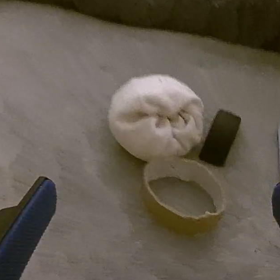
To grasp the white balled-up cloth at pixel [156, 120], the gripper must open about 0.069 metres.
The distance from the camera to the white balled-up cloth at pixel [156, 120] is 0.182 metres.
